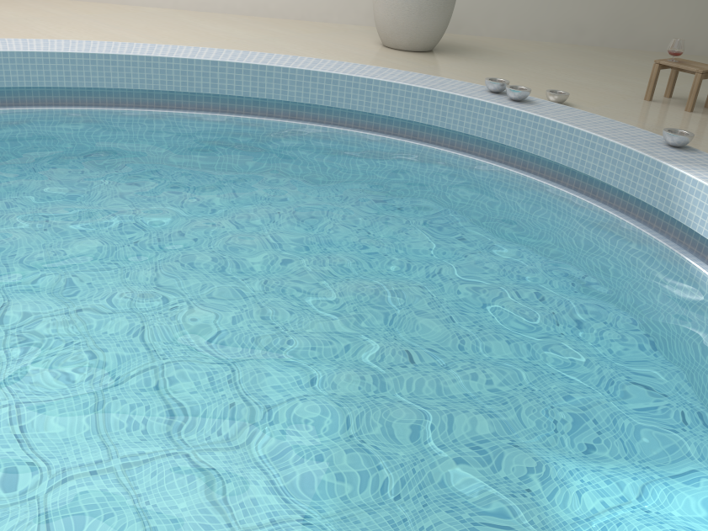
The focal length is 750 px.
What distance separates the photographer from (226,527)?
1626mm

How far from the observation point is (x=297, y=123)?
15.0ft

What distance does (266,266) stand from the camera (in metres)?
2.79

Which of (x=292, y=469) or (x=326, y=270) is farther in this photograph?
(x=326, y=270)

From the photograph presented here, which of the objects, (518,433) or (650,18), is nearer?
(518,433)

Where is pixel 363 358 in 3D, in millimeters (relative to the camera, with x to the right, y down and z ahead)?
(28, 286, 2285)

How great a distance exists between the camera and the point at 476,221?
11.1 ft

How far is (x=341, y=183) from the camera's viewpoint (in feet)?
12.1

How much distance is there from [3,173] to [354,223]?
1.62 metres

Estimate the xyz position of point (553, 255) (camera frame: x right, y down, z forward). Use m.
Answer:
(0.83, -0.04, 3.14)

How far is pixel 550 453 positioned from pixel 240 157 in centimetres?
246

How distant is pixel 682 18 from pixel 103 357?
6366 mm

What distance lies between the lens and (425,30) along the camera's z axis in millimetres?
5569

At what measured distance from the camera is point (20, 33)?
4987mm

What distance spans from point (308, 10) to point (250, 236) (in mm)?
4161

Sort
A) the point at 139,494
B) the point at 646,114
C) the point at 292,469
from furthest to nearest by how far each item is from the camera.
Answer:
the point at 646,114, the point at 292,469, the point at 139,494

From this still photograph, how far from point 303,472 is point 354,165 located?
238 centimetres

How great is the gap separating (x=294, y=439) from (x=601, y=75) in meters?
4.53

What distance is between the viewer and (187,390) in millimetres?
2056

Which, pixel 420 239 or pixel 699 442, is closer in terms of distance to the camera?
pixel 699 442

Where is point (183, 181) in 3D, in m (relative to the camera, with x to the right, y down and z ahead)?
(-0.80, -0.40, 3.50)

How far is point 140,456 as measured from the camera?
180 cm

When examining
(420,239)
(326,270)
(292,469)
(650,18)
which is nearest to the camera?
(292,469)
